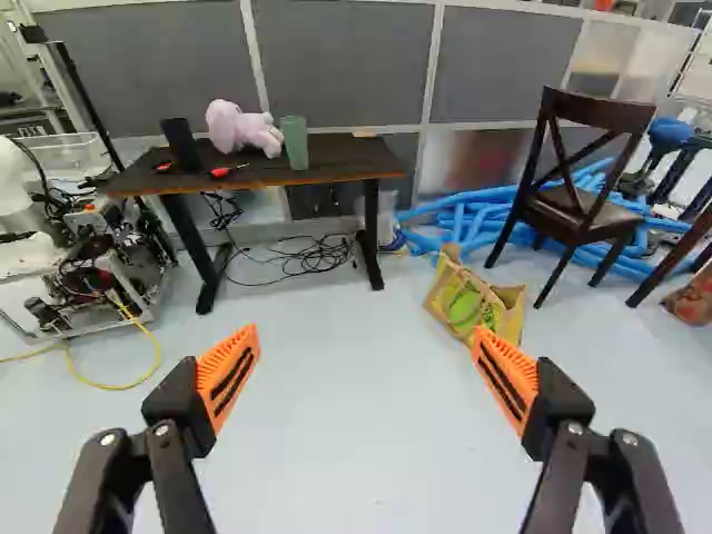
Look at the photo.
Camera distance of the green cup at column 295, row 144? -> Approximately 0.956 m
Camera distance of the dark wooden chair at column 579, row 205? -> Approximately 1.058 m
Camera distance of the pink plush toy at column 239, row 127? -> Approximately 1.073 m
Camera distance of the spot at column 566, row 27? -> Approximately 1.361 m
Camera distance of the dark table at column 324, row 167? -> Approximately 1.036 m
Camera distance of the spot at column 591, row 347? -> Approximately 1.191 m
